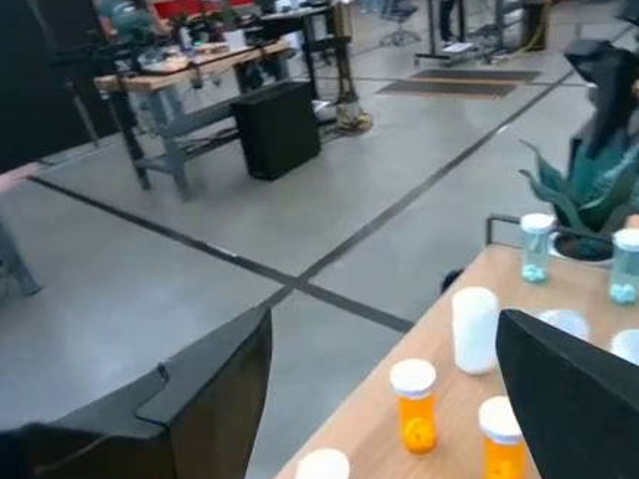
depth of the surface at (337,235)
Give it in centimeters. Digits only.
267
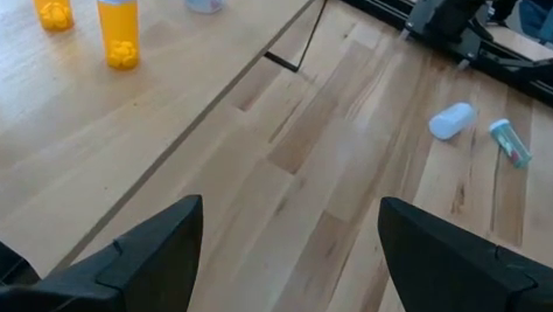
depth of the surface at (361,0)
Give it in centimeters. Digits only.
65
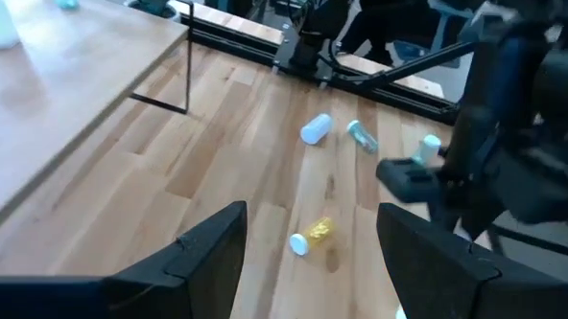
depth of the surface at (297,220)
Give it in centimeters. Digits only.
42
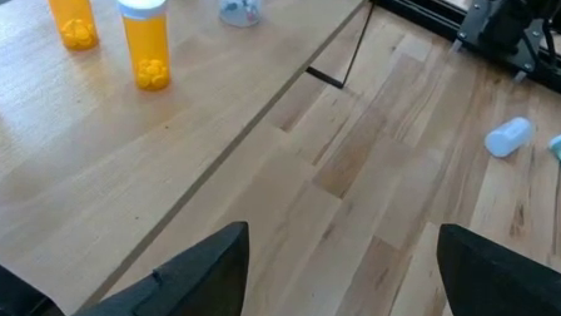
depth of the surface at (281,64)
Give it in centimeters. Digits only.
30
